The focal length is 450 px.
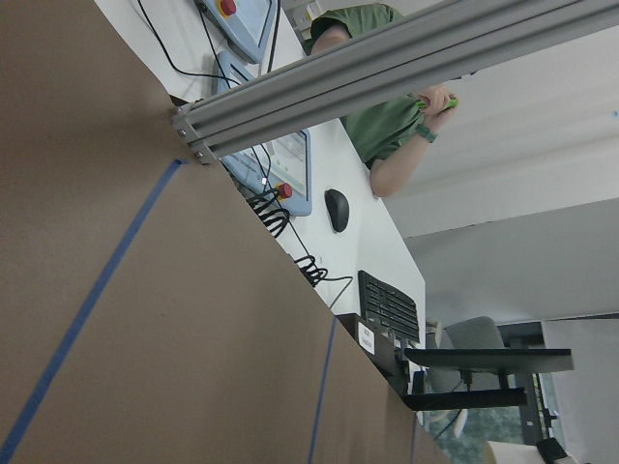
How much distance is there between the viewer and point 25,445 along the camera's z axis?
31.7 centimetres

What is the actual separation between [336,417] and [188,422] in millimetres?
329

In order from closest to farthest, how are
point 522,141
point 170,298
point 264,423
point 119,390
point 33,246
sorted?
point 33,246 < point 119,390 < point 170,298 < point 264,423 < point 522,141

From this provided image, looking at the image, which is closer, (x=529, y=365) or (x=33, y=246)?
(x=33, y=246)

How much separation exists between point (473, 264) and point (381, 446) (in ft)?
5.900

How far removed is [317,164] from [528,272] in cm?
180.1

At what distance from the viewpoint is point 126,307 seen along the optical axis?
1.361 feet

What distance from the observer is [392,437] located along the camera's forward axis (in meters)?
0.897

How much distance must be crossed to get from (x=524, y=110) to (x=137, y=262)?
8.395 feet

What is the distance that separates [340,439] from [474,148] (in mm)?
2022

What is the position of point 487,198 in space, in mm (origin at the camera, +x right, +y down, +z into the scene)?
(914, -185, 2312)

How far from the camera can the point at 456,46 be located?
15.30 inches

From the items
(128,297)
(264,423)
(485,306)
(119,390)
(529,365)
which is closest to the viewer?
(119,390)

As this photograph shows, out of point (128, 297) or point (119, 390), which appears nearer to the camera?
point (119, 390)

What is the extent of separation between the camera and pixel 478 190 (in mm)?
2376

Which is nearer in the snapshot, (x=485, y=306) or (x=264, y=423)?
(x=264, y=423)

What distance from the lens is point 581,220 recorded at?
6.877 feet

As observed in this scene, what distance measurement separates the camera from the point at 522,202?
219.2cm

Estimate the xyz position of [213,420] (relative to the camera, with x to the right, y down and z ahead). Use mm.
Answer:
(-104, 199, 482)

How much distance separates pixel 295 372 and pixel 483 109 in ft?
7.622

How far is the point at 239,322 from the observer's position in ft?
1.819

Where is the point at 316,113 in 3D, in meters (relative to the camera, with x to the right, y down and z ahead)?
(0.007, -0.125, 0.464)

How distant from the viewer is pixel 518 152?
229.3cm
